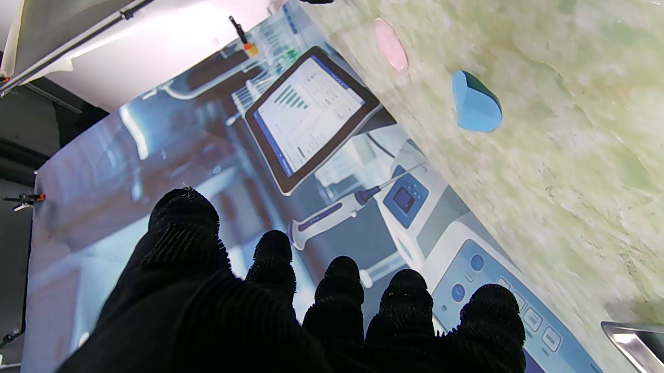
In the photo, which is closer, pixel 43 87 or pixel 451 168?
pixel 451 168

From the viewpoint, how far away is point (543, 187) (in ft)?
0.946

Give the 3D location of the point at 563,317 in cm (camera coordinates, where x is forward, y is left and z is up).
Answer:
(45.2, -38.0, -21.2)

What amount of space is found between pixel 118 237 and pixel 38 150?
266.9cm

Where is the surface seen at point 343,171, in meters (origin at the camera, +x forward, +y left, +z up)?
(0.731, -0.038, 0.039)

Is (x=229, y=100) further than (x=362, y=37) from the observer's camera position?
Yes

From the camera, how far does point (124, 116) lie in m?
1.052

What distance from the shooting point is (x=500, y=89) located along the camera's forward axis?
0.853 ft

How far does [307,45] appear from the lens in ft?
3.242

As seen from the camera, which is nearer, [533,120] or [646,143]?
[646,143]

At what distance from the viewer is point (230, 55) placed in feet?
3.469

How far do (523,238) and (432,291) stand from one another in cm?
22.0

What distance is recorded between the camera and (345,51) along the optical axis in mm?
726

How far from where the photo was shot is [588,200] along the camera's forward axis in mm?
240

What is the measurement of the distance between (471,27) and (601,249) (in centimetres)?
24.0

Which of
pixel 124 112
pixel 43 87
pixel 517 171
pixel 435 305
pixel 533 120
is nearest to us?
pixel 533 120

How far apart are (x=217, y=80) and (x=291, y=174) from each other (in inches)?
20.88

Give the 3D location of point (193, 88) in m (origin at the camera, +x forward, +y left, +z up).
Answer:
(1.033, 0.493, 0.361)

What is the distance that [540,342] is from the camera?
0.491m

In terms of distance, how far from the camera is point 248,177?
81.3 centimetres

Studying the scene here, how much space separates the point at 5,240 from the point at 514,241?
2407 millimetres

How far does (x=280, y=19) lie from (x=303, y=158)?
2.087 ft

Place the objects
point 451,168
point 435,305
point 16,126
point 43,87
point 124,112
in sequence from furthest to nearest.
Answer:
point 43,87 > point 16,126 > point 124,112 > point 435,305 > point 451,168
